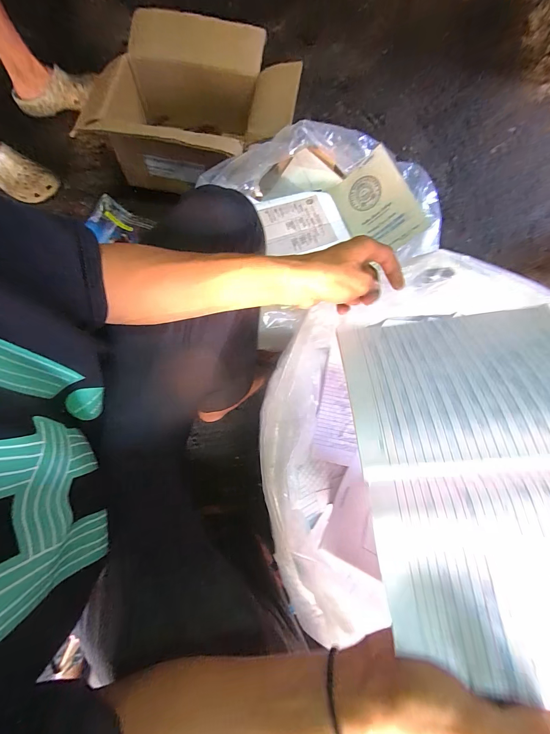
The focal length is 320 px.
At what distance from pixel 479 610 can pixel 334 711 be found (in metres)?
0.119

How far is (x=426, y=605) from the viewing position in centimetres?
22.4

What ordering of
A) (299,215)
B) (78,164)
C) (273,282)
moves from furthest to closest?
(78,164) → (299,215) → (273,282)

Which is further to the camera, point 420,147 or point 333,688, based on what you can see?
point 420,147

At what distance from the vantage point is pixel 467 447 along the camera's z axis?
23.3cm

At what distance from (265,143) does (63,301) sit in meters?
0.569

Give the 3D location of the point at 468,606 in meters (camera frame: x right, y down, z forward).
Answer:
(0.132, 0.164, 0.217)

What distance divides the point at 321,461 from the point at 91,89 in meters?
1.138

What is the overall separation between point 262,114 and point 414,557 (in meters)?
0.909

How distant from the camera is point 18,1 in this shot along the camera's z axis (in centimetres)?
96.2

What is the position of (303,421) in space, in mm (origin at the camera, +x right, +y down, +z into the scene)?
(44, 84, 486)

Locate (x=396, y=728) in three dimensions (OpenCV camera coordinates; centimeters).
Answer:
(7.4, 21.9, 19.3)

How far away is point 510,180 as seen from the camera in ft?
3.030

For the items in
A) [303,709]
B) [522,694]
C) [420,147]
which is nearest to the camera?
[522,694]

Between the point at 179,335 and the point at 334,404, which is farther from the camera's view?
the point at 334,404

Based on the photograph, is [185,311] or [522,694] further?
[185,311]

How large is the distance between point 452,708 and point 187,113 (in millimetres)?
1190

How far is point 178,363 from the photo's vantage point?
44.1 cm

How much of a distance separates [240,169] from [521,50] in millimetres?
1102

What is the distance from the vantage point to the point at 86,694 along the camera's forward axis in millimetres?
261

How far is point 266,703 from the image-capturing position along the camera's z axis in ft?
0.768

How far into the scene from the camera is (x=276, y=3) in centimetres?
119.2

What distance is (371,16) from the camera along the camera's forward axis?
114.3 cm
